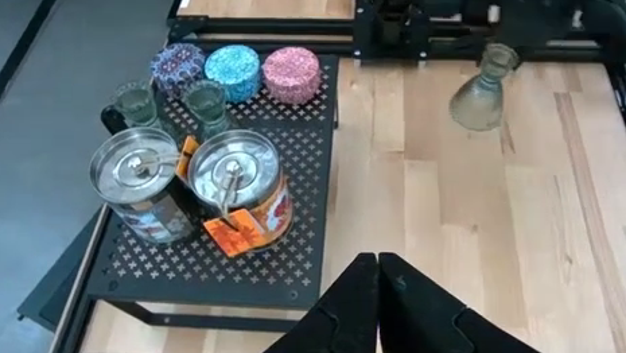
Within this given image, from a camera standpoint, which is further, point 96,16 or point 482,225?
point 96,16

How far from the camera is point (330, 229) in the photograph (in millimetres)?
574

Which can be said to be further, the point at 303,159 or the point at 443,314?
the point at 303,159

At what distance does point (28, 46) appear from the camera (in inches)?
83.74

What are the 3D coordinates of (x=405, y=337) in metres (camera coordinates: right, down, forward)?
(0.016, 0.028, 0.075)

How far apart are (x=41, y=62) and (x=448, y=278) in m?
2.176

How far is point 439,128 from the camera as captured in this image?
0.650 meters

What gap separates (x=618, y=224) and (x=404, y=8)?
434mm

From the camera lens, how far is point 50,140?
1792 millimetres

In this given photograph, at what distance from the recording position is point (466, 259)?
1.759ft

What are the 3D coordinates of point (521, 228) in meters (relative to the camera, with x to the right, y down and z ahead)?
(0.273, 0.068, 0.553)

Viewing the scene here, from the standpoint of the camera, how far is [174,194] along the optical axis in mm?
374

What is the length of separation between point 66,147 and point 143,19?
31.02 inches

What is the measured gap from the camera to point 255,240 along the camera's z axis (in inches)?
14.85

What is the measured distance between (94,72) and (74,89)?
0.120 meters

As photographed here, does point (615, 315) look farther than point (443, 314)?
Yes

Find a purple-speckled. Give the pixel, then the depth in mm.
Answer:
[179,69], 503 mm

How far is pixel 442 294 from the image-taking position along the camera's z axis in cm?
7.8
